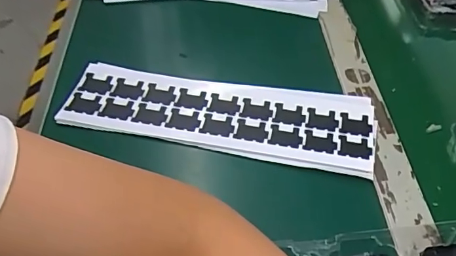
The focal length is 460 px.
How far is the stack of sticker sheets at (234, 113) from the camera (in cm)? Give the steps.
Endpoints: (73, 87), (373, 138)
Real span ≈ 29.9 cm
Span in pixels = √((373 − 73)² + (138 − 87)²) = 304 px
Depth = focal length × real span / span in pixels = 460 × 29.9 / 304 = 45.2 cm
